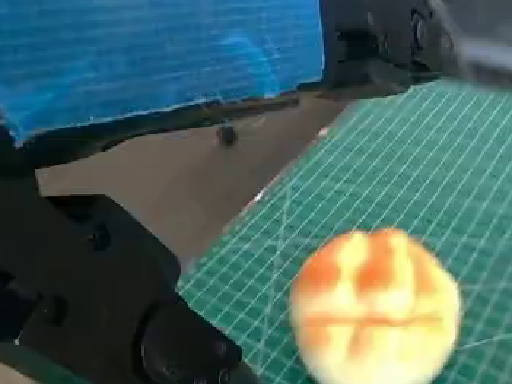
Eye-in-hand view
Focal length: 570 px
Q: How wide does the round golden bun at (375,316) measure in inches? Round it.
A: 3 inches
